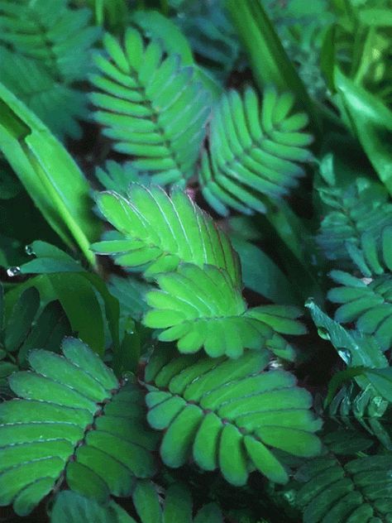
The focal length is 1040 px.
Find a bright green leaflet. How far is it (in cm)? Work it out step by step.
Position in the image: (228, 414)
Edges: (149, 392), (319, 442)
Apparent span = √((319 - 149)² + (442 - 392)²) = 177 px
Real span ≈ 3.0 cm
Depth = focal length × real span / apparent span = 1040 × 3.0 / 177 = 17.6 cm
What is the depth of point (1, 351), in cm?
19.8
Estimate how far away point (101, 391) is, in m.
0.185
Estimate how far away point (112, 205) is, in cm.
18.6
